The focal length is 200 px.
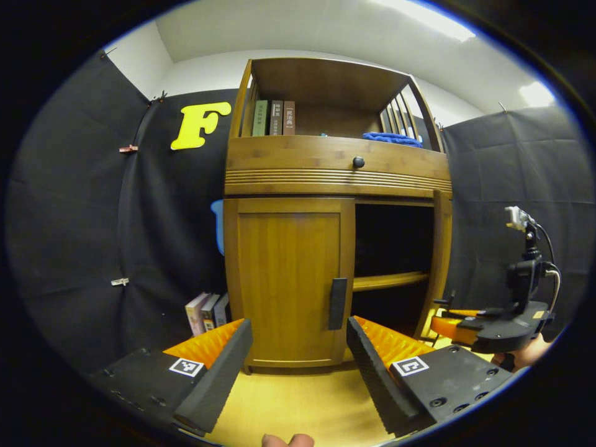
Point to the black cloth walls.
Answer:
(70, 248)

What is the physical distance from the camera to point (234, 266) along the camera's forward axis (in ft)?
1.312

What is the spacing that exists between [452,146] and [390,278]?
1.192 meters

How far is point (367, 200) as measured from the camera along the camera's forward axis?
1.374 ft

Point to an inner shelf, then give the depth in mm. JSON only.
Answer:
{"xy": [390, 281], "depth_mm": 450}

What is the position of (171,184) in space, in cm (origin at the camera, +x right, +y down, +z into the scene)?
(-59.1, -21.2, 77.9)

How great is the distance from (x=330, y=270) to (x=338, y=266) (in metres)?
0.019

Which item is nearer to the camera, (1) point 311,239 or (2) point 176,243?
(1) point 311,239

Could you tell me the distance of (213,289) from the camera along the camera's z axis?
0.820 metres

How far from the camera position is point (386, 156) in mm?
412

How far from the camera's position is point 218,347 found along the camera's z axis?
0.313 ft

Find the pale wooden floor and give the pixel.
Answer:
(300, 397)

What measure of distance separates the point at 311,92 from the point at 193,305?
3.339ft

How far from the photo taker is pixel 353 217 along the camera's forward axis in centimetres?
41.4

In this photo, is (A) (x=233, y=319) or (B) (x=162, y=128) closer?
(A) (x=233, y=319)

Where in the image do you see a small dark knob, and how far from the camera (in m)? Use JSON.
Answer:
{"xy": [358, 162], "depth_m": 0.388}

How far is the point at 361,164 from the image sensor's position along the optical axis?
390 mm

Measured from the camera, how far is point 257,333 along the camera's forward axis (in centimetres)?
41.7

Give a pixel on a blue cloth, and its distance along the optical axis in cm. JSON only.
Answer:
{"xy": [393, 139], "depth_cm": 49.2}

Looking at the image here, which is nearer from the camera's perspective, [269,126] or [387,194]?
[387,194]

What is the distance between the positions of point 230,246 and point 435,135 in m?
0.662

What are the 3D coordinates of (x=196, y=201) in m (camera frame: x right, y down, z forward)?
(-0.456, -0.114, 0.806)
